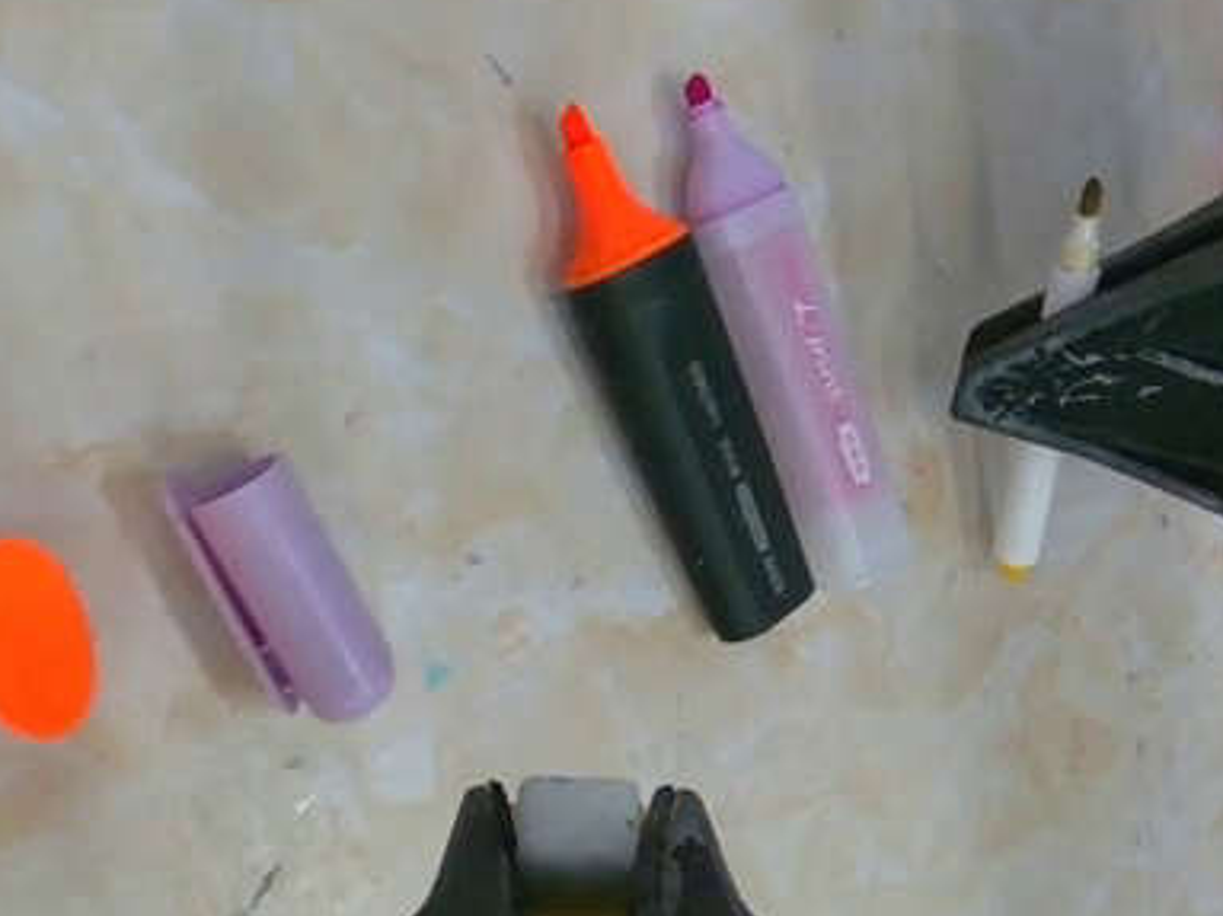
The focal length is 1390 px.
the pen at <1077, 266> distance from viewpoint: 26.5 centimetres.
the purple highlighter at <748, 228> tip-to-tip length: 10.0 centimetres.
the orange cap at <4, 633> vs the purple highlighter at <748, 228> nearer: The orange cap.
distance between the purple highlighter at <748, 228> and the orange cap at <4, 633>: 15.1 centimetres.
